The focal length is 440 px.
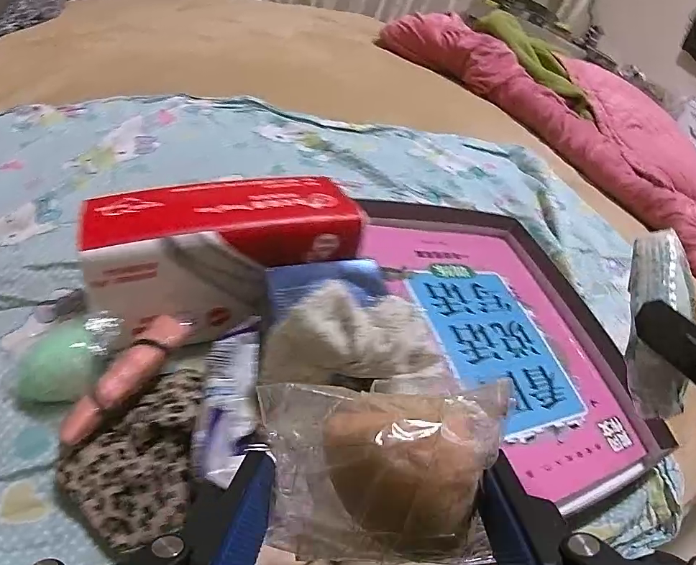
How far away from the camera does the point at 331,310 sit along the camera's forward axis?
0.640 ft

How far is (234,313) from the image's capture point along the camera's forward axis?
0.894 ft

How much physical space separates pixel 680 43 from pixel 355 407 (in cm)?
288.9

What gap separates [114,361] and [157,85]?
1.766 feet

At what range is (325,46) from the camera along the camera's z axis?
3.261 feet

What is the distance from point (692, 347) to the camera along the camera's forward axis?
121 mm

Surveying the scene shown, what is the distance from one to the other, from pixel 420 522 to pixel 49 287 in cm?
31.0

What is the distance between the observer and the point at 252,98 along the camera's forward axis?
22.85 inches

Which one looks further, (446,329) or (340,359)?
(446,329)

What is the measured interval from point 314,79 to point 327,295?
679mm

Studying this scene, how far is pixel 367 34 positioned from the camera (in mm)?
1287

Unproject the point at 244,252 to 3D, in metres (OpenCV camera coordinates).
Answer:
(-0.060, -0.018, 0.251)

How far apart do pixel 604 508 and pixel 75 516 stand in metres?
0.33

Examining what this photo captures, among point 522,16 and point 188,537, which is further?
point 522,16

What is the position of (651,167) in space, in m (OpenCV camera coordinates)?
(0.619, -0.264, 0.741)

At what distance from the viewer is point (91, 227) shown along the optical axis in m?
0.22

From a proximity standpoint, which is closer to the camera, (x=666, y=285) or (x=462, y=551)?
(x=462, y=551)

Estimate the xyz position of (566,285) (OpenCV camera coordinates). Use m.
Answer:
(0.216, -0.002, 0.402)

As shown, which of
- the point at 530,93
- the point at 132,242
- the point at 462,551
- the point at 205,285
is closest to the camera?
the point at 462,551

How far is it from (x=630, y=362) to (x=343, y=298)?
12.7cm

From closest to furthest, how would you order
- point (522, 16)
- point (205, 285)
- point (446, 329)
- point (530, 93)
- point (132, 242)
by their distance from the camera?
point (132, 242)
point (205, 285)
point (446, 329)
point (530, 93)
point (522, 16)

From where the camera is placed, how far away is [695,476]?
30.3cm

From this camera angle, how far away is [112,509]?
16.4cm
